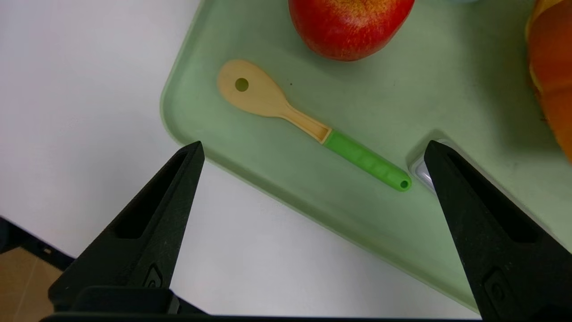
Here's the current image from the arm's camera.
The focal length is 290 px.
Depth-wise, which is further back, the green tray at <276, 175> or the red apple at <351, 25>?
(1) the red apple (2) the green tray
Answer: 2
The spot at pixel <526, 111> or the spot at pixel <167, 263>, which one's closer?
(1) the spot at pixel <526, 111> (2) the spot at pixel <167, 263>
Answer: 2
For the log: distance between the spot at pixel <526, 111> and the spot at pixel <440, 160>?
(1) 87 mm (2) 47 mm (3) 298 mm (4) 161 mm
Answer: 4
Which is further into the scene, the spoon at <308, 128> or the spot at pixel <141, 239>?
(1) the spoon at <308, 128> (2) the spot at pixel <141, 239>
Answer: 1
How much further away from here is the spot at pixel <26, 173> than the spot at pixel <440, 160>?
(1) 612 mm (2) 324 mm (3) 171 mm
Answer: 3
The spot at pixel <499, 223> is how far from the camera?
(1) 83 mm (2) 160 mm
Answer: 1
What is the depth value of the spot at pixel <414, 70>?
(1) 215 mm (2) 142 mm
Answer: 1
